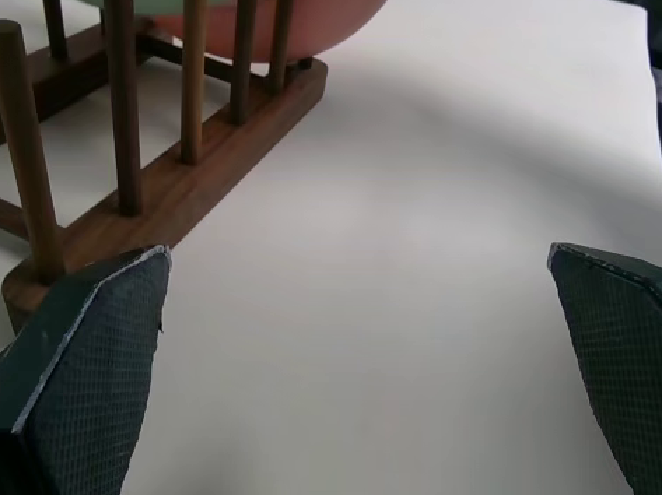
### Looking at this photo, what's the depth of pixel x=90, y=313, in m? Answer in a sentence.
Pixel x=90, y=313 has a depth from the camera of 0.070 metres.

### Measure pixel x=90, y=313 to pixel x=431, y=313, straight line. Report lengths in m. Answer in a sentence.
In the real scene, pixel x=90, y=313 and pixel x=431, y=313 are separated by 0.156 metres, point to point.

### If you measured from the camera, would pixel x=402, y=459 or pixel x=472, y=165 be closer? Answer in a sentence.
Looking at pixel x=402, y=459 and pixel x=472, y=165, what sits nearer the lens is pixel x=402, y=459.

### dist pixel x=634, y=104 to pixel x=347, y=281, in m? Answer in a sentence.
As the crow flies, pixel x=634, y=104 to pixel x=347, y=281 is 0.299 metres.

### What's the depth of pixel x=634, y=104 in this frame, in m? Answer in a sentence.
Pixel x=634, y=104 sits 0.393 metres from the camera.

